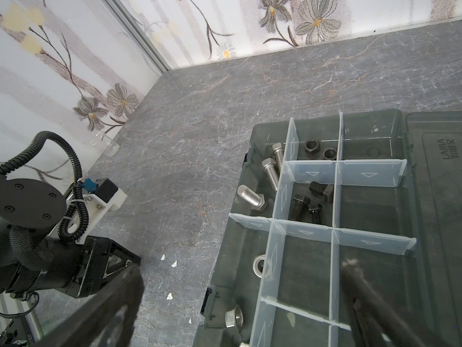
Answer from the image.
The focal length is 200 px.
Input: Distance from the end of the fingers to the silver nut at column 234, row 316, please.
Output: That's about 167 millimeters.
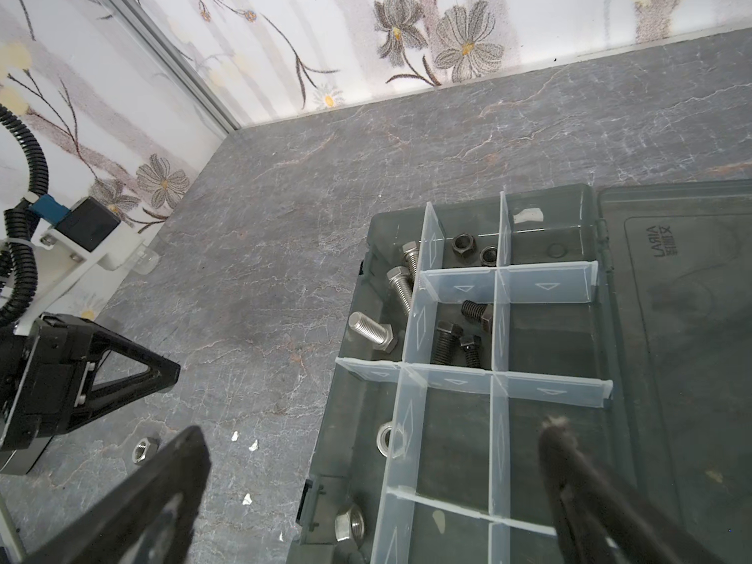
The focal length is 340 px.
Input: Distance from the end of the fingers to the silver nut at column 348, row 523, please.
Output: That's about 185 millimeters.
